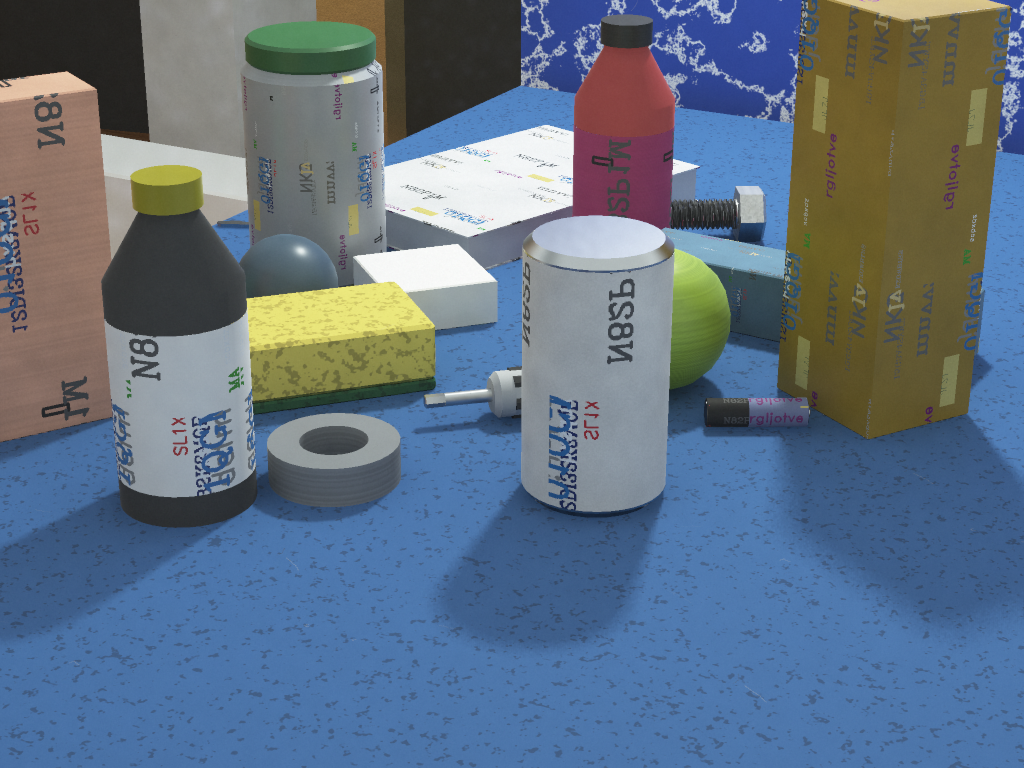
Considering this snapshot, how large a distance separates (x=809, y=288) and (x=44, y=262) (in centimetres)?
37.1

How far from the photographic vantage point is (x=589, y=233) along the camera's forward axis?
817 mm

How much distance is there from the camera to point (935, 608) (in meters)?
0.762

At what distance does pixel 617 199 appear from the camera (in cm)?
109.2

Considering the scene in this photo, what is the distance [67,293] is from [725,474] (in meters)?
0.324

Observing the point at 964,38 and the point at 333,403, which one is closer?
the point at 964,38

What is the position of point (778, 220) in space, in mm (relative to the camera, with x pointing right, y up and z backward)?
(174, 107, -1225)

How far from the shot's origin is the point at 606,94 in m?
1.074

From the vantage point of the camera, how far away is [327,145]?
3.464 feet

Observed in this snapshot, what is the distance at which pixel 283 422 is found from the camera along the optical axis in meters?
0.928

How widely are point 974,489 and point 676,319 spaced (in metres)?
0.166

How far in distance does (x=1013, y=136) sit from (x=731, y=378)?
1.691 feet

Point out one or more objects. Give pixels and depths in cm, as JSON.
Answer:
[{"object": "battery", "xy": [756, 412], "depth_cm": 91.7}, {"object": "jar", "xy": [315, 138], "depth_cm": 105.3}]

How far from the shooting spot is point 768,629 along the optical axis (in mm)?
746

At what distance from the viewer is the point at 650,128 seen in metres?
1.078

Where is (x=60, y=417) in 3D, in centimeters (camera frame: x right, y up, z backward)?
(-22.1, -1.6, -91.7)

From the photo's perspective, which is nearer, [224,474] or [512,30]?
[224,474]
